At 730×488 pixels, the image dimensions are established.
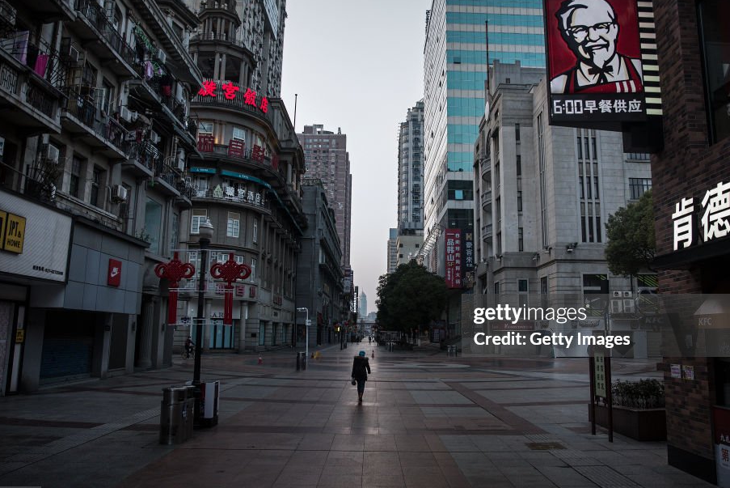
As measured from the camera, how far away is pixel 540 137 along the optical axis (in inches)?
2128

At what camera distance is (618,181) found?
167 ft

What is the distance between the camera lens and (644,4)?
1004 centimetres

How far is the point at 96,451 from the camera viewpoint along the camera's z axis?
32.5ft

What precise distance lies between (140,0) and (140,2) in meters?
0.18

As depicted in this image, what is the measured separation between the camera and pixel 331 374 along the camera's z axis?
28.5 meters

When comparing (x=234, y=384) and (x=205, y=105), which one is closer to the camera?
(x=234, y=384)

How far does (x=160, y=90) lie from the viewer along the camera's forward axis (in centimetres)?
2800

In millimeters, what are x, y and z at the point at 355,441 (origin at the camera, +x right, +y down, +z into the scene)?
(-200, 4204, 11201)

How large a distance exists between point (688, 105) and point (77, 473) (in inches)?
462

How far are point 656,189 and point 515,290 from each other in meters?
45.9

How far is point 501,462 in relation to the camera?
31.0 feet

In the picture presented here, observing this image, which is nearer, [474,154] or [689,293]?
[689,293]

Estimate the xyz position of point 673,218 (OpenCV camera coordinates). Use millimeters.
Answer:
(5313, -446, 8810)

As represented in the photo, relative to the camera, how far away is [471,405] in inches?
665

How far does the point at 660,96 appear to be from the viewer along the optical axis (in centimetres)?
953

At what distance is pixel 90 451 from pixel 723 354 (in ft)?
36.2

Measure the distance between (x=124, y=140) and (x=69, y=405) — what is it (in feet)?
42.3

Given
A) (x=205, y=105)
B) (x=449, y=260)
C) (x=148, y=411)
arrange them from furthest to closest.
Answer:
1. (x=449, y=260)
2. (x=205, y=105)
3. (x=148, y=411)

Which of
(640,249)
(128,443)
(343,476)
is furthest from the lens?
(640,249)

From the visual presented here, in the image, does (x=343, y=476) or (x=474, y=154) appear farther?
(x=474, y=154)

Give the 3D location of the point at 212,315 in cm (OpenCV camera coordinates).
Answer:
(-1363, 635, 4711)

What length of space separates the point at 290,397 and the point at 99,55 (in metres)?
16.4
